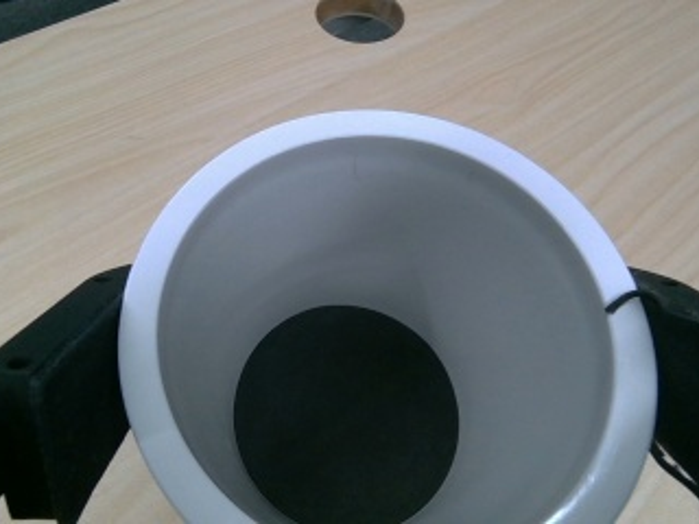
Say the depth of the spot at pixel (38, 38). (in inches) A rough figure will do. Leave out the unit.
10
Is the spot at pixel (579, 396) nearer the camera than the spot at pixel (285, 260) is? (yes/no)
yes
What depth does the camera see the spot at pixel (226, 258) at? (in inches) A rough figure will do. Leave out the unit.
4
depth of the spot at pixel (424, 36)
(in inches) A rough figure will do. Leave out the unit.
10
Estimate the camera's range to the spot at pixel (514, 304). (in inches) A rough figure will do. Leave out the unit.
4
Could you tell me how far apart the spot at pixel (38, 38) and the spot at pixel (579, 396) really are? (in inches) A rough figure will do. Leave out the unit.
12
